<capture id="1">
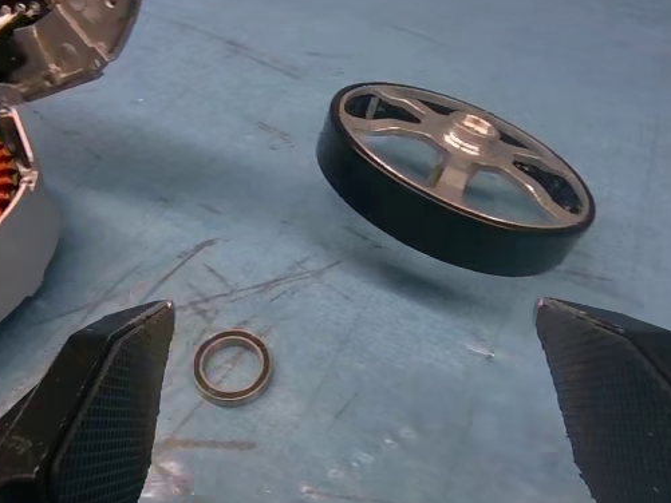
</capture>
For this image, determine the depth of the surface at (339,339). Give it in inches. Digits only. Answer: 5.9
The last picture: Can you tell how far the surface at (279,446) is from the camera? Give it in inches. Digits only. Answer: 5.1
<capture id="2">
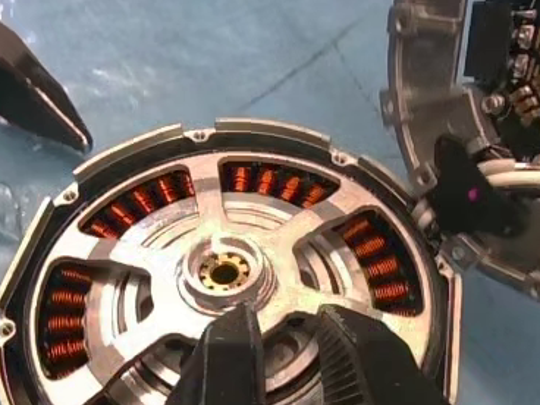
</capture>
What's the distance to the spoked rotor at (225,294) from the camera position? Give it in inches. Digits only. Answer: 4.3
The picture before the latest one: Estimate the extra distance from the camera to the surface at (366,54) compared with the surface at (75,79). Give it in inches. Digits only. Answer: 4.7
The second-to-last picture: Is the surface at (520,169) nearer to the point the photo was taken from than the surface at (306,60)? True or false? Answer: True.
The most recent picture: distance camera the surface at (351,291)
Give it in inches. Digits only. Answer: 4.6
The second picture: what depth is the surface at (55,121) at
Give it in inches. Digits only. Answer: 6.8
